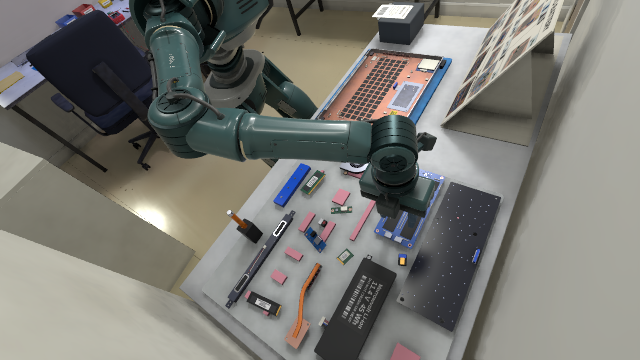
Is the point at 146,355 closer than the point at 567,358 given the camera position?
No

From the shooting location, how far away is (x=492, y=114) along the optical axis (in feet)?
2.34

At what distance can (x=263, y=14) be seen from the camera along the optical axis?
777 mm

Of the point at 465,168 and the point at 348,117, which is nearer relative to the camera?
the point at 465,168

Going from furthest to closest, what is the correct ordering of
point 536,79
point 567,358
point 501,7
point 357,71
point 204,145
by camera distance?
point 501,7, point 357,71, point 536,79, point 204,145, point 567,358

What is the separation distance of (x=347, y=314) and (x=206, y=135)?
15.28 inches

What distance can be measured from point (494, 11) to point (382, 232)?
93.47 inches

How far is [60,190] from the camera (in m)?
1.04

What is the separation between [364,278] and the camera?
551 mm

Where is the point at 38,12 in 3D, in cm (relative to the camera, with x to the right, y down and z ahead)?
(-207.5, -123.4, 213.1)

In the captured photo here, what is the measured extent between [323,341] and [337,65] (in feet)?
7.24

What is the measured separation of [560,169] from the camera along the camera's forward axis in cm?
41.0

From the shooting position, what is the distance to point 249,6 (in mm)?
707

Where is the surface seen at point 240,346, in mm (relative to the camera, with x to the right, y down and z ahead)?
(-158, 332, 576)

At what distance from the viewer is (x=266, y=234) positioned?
2.221 ft

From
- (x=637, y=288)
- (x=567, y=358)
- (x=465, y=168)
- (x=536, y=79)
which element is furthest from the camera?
(x=536, y=79)

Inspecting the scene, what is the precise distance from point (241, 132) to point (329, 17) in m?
2.88

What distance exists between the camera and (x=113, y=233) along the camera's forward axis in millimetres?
1238

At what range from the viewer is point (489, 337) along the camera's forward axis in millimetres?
438

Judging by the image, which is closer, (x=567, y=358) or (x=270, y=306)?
(x=567, y=358)

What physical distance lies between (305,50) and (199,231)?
1.80m

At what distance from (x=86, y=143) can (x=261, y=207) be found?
2.77m

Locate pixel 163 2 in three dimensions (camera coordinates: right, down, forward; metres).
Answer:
(-0.291, -0.330, 0.537)
